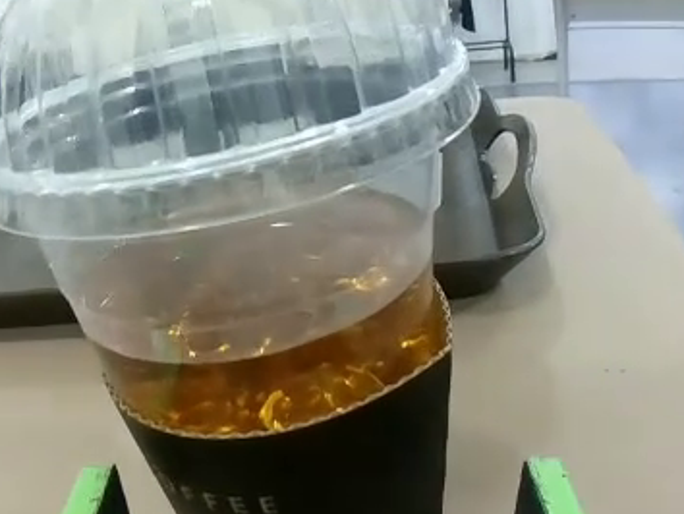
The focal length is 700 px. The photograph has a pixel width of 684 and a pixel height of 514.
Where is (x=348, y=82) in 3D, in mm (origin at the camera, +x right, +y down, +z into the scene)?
(1, -25, 98)

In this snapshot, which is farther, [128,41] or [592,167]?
[592,167]

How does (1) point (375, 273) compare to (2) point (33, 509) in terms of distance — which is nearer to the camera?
(1) point (375, 273)

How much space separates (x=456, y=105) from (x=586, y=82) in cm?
410.2

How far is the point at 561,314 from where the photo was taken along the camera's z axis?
11.90 inches

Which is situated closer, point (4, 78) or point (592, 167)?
point (4, 78)

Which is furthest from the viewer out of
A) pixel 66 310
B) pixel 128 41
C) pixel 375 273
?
pixel 66 310

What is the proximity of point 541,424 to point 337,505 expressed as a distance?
0.13m

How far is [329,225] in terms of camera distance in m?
0.10

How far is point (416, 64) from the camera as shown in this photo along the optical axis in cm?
10.4

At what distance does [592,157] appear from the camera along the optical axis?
0.46 metres

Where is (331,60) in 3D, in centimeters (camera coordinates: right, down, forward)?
(-0.1, -2.8, 9.6)

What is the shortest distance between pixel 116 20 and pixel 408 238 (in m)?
0.06

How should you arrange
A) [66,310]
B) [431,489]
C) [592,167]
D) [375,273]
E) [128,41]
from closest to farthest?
[128,41] < [375,273] < [431,489] < [66,310] < [592,167]

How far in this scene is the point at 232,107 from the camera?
0.10 metres

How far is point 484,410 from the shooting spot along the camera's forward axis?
25.4cm

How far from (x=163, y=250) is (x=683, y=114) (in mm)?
3577

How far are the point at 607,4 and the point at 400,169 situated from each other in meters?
1.49

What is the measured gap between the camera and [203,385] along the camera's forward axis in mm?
118

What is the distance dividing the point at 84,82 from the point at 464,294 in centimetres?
25.0

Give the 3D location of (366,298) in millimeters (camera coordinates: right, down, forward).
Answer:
(4, 7, 117)

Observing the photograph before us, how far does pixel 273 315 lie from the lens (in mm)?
111

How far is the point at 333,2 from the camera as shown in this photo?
0.320 ft
